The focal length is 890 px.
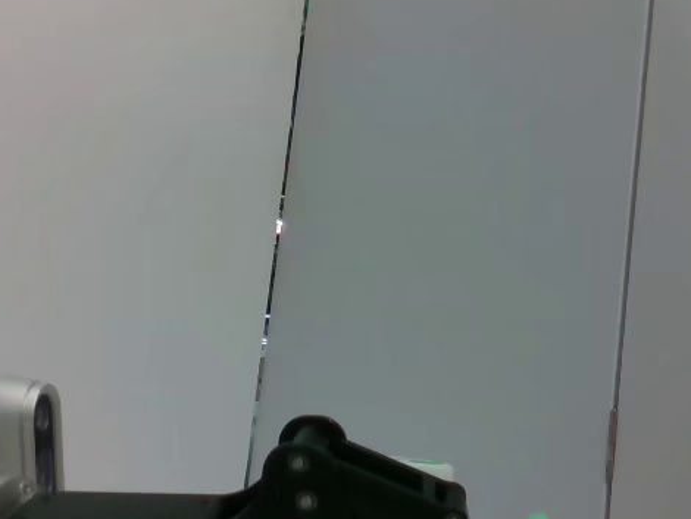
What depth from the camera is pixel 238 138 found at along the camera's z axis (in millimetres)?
866

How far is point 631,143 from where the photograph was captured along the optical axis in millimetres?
602

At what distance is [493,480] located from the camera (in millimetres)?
631

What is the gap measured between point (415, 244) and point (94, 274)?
27.2cm

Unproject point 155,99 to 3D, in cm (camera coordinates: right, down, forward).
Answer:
(-16.9, -14.2, 81.2)

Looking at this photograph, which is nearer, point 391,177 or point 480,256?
point 480,256

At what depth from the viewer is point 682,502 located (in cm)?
52.2

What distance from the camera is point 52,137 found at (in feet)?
2.468

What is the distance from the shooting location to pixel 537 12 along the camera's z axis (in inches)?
27.14

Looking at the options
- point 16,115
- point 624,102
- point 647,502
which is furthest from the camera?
point 16,115

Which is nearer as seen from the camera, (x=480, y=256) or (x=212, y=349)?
(x=480, y=256)

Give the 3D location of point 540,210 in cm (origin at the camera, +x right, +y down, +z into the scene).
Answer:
(14.3, -3.6, 64.9)

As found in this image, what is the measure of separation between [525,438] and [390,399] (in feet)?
0.468

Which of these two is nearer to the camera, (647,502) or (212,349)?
(647,502)

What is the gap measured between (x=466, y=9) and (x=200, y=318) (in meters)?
0.360

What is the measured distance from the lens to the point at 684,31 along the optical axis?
58.6 centimetres

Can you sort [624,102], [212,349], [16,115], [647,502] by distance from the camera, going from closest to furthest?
[647,502], [624,102], [16,115], [212,349]

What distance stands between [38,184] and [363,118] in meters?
0.288

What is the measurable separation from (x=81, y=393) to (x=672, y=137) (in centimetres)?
50.6

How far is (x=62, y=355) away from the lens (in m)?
0.746

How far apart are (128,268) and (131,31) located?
207mm

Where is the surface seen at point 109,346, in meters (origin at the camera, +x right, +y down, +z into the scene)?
(-0.201, 0.075, 0.771)

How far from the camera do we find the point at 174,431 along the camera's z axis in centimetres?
80.5
